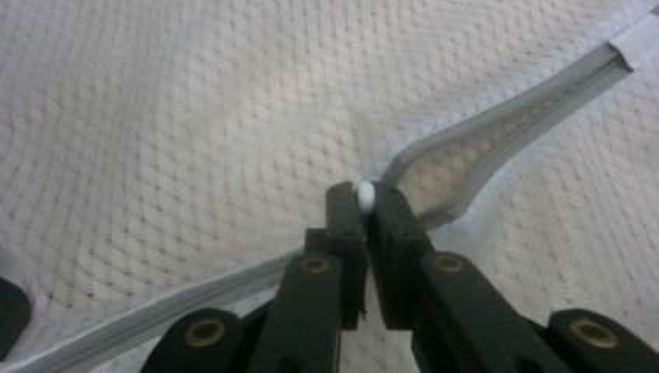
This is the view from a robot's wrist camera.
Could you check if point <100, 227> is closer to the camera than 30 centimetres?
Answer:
yes
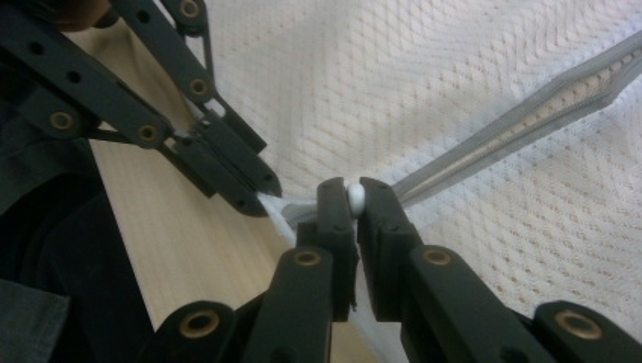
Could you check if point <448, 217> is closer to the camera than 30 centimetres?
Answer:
yes
